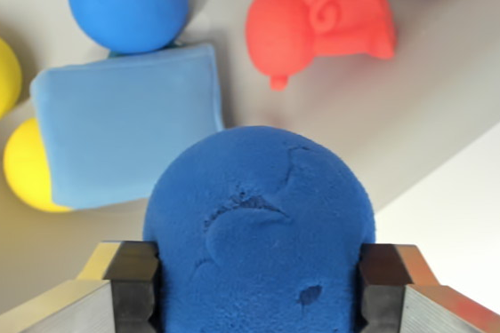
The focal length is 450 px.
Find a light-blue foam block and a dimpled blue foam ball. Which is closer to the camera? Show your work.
Light-blue foam block: pixel (117, 117), depth: about 23.5 cm
Dimpled blue foam ball: pixel (260, 221), depth: about 9.5 cm
Comparison: 9.5 < 23.5
Closer to the camera: dimpled blue foam ball
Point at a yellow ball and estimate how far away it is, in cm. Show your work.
Location: (27, 170)
Endpoints: (14, 131), (44, 210)
Span in the image = sqrt((44 - 14)^2 + (210 - 131)^2) = 85 px
Real span: about 4.9 cm
Depth = focal length * real span / span in the image = 450 * 4.9 / 85 = 25.9 cm
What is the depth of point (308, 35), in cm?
24.7
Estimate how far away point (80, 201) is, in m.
0.228
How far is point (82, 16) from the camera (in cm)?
22.8
